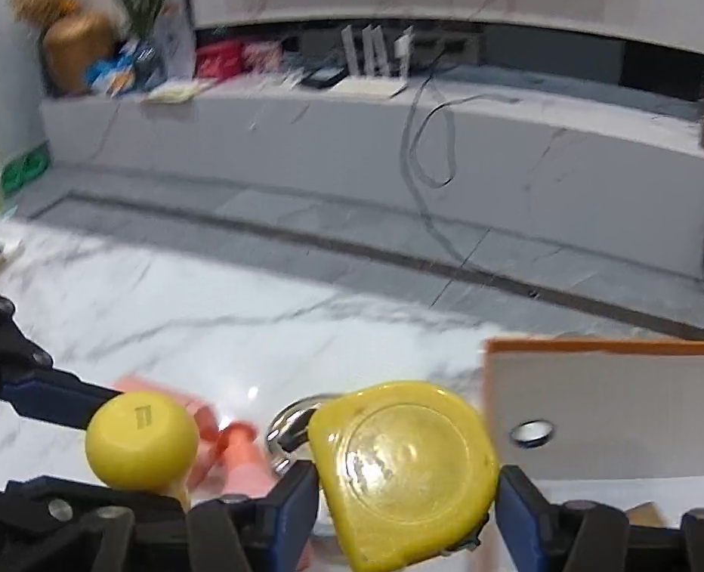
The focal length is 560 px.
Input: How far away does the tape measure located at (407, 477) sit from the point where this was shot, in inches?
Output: 5.1in
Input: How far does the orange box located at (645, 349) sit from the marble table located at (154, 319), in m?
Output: 0.427m
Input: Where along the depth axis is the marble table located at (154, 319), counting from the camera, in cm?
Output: 51.9cm
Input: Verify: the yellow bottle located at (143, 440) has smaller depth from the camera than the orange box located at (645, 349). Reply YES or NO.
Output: YES
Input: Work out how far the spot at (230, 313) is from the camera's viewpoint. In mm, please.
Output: 509mm
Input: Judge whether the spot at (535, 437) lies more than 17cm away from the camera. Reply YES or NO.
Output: YES
